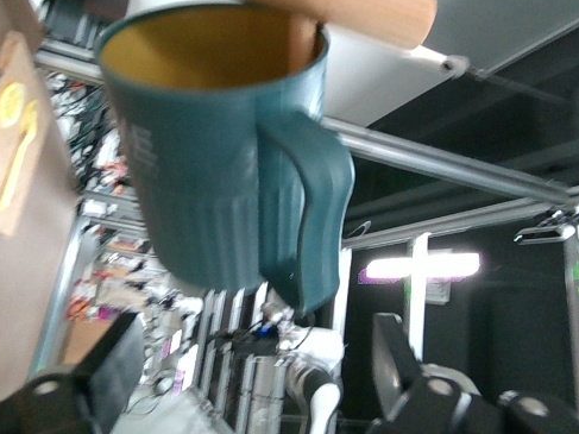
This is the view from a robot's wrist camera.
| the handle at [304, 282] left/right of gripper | Right |
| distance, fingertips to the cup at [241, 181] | 5.3 centimeters |
